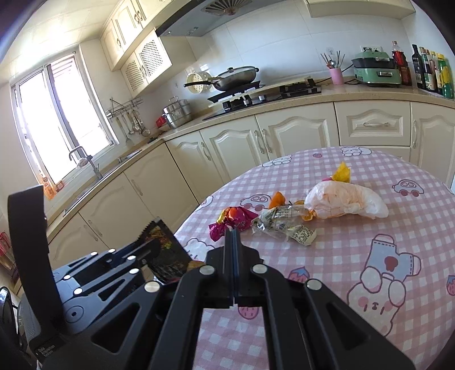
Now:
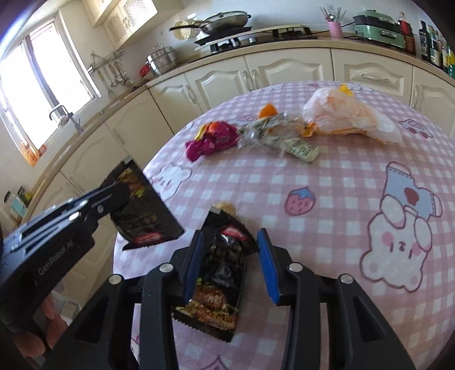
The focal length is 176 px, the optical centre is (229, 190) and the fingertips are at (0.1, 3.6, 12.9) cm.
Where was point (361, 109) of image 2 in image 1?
[352, 195]
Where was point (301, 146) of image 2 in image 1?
[302, 232]
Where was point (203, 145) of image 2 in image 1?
[224, 228]
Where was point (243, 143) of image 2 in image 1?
[256, 230]
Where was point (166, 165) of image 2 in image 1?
[192, 240]
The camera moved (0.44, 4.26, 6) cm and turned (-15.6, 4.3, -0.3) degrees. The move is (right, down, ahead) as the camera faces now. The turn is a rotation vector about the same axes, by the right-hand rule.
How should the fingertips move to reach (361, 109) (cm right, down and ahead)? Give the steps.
Match in image 1: (352, 195)
Lens distortion: too large to triangulate
Depth by eye ≈ 12.9 cm
Right of the camera ≈ 13.7 cm
Down from the camera ≈ -8.4 cm
Offset = (right, down, depth) − fingertips = (13.7, -8.4, 12.9) − (0.1, 3.6, 12.9) = (13.6, -12.0, 0.0) cm
Would closing now pinch that exact spot? no
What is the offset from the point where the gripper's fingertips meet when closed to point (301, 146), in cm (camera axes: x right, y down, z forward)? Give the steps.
Match in image 1: (302, 232)
Lens distortion: too large to triangulate
Depth by eye ≈ 17.3 cm
Right of the camera ≈ 7.8 cm
Down from the camera ≈ -4.7 cm
Offset = (right, down, depth) − fingertips = (7.8, -4.7, 17.3) − (0.1, 3.6, 12.9) = (7.7, -8.3, 4.4) cm
Would closing now pinch that exact spot? no
